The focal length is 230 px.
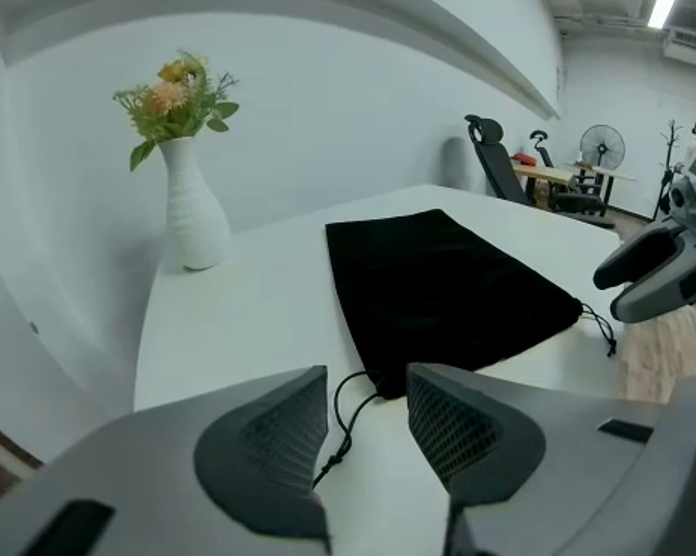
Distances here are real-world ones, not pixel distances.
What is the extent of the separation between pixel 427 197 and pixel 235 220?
1.828 feet

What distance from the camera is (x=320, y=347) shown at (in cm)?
20.2

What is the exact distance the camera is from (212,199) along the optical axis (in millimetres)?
328

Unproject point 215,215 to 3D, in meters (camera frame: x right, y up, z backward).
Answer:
(-0.215, 0.097, -0.334)

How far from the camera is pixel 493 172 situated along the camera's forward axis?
2.731ft

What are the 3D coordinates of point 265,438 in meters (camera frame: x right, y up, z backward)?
(-0.025, -0.049, -0.061)

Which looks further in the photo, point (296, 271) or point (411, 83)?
point (411, 83)

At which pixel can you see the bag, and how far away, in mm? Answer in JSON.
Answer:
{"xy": [448, 284], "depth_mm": 245}

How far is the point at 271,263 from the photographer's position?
0.345m

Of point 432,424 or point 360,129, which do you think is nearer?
point 432,424

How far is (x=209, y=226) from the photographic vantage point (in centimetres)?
32.7

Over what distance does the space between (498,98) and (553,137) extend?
2834 millimetres

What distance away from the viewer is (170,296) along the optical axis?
289mm

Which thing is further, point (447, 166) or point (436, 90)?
point (447, 166)

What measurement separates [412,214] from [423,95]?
811mm

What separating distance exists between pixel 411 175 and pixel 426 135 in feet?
0.713

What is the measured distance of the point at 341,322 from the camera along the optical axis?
0.748 feet

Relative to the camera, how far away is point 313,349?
202 mm
